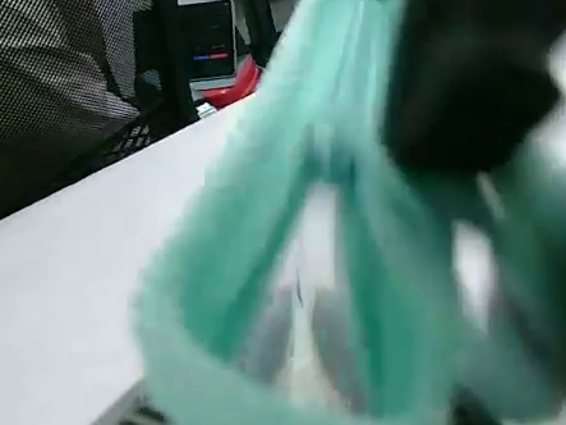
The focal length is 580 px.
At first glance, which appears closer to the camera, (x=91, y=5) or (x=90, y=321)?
(x=90, y=321)

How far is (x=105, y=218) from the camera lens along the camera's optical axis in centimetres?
41.5

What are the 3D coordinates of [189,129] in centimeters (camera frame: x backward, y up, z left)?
(-48.5, 6.9, 7.7)

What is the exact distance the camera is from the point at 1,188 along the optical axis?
67.3 cm

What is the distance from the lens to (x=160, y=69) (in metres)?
0.728

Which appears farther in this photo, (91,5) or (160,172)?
(91,5)

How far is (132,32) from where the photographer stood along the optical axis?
27.20 inches

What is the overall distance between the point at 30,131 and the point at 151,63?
162mm

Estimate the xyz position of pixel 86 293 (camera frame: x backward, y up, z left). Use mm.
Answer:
(-362, -49, 118)

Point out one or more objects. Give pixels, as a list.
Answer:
- mesh chair (33, 72)

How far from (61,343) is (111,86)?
1.459 feet

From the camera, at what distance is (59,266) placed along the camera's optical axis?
38.5 centimetres

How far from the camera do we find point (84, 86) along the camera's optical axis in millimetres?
677

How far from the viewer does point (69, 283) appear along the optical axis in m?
0.372

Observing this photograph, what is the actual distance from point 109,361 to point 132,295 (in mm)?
47

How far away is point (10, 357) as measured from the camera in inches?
13.18

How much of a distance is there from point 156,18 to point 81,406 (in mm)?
507
